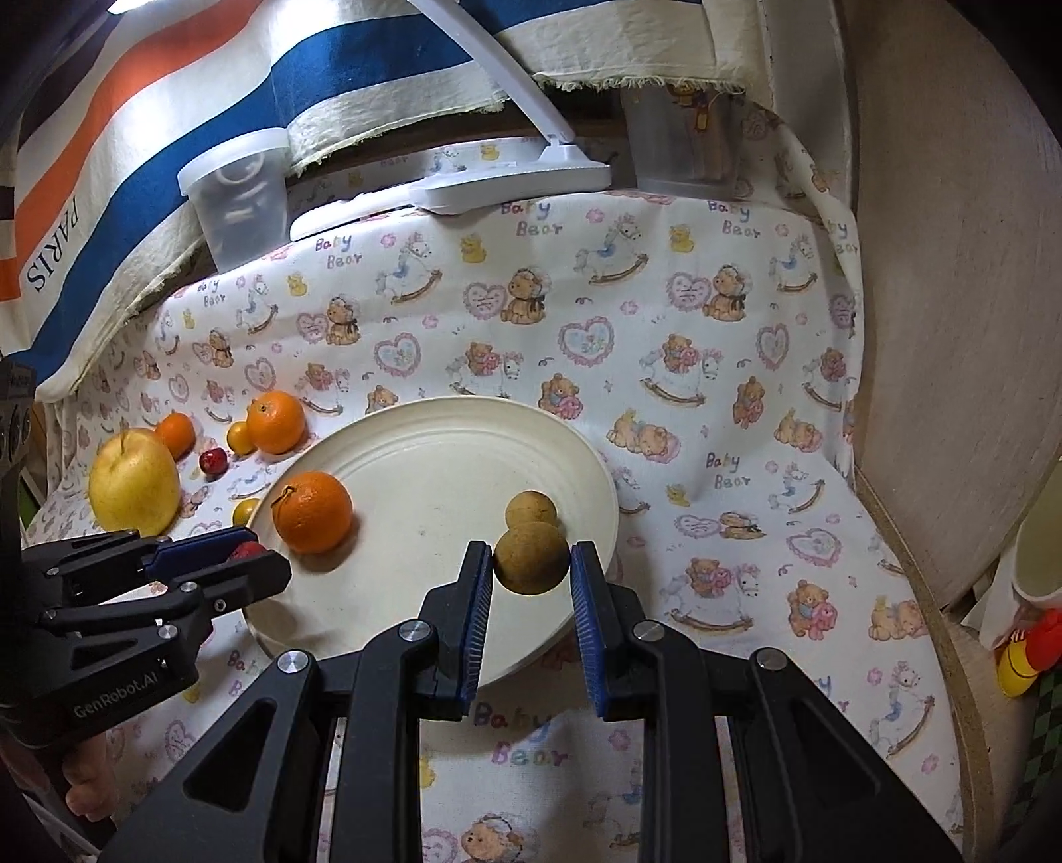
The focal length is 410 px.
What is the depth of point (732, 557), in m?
0.190
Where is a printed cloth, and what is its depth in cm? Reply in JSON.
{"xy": [695, 336], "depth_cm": 23.6}
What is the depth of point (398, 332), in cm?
26.5
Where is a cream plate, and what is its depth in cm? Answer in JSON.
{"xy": [429, 471], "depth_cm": 23.7}
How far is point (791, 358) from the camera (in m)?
0.240
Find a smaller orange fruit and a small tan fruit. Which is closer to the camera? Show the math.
Smaller orange fruit: at (311, 508), depth ≈ 17.9 cm
Small tan fruit: at (532, 552), depth ≈ 11.8 cm
Comparison: 11.8 < 17.9
Closer to the camera: small tan fruit
